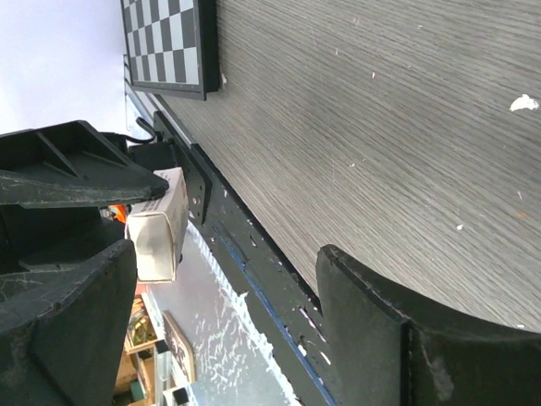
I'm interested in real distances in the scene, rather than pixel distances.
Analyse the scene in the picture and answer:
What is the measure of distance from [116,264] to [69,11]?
2.164 ft

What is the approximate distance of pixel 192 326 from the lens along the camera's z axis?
63.4 cm

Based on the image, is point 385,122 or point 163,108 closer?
point 385,122

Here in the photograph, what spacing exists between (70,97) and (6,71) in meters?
0.110

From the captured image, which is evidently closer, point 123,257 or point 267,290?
point 123,257

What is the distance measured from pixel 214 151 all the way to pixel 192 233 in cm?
15.1

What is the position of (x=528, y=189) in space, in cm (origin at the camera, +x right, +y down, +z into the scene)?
(10.5, -0.6, 17.2)

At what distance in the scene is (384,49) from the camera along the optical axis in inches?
8.70

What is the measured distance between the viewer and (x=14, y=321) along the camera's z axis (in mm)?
69

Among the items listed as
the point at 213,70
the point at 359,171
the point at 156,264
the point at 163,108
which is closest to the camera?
the point at 156,264

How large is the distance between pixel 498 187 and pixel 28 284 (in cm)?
21.5

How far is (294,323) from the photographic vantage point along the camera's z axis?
359mm

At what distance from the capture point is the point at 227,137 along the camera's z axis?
409mm

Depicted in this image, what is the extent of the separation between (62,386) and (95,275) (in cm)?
2.9

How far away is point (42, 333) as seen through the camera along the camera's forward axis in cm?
7.0

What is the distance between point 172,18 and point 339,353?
0.408 meters

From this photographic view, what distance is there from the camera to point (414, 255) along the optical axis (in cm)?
23.0

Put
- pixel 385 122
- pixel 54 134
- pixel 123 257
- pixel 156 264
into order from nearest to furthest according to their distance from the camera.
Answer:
pixel 123 257 < pixel 156 264 < pixel 54 134 < pixel 385 122

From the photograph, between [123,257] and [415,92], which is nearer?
[123,257]

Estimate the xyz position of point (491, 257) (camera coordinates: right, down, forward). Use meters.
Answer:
(0.100, 0.025, 0.192)

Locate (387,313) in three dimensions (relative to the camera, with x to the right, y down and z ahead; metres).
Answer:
(0.023, 0.023, 0.084)

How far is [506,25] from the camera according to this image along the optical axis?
0.168 m

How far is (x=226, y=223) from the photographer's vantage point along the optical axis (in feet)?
1.481
